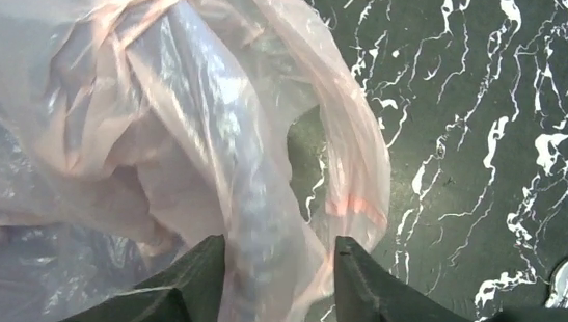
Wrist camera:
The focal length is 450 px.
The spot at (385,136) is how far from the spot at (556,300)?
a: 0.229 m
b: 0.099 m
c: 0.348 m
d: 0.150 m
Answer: a: 0.229 m
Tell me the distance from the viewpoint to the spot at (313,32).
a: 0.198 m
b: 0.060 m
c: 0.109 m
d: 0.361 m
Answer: a: 0.198 m
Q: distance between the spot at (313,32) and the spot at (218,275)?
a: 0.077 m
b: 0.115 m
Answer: b: 0.115 m
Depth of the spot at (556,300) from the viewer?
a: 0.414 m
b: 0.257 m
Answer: a: 0.414 m
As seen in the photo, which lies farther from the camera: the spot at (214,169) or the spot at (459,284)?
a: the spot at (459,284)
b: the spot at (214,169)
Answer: a: the spot at (459,284)
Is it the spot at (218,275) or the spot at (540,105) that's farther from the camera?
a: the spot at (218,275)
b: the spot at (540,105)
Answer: b: the spot at (540,105)
